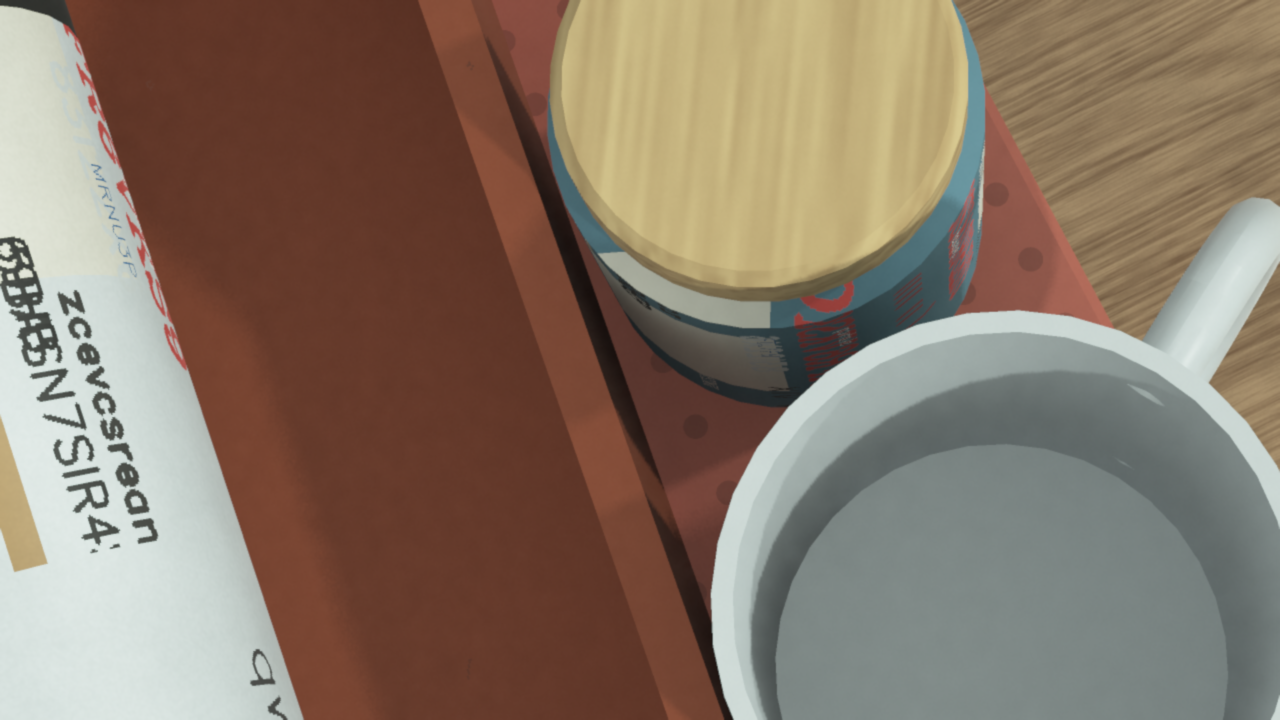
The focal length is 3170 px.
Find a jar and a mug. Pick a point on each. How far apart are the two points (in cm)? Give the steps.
Jar: at (771, 175), depth ≈ 45.7 cm
Mug: at (1016, 522), depth ≈ 54.1 cm
Offset across the image ≈ 7.1 cm
Depth offset = 54.1 - 45.7 = 8.4 cm
Distance = √(offset across the image² + depth offset²) = √(7.1² + 8.4²) = 11.0 cm
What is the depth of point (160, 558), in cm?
43.6
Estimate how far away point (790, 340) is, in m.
0.484
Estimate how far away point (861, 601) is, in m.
0.541
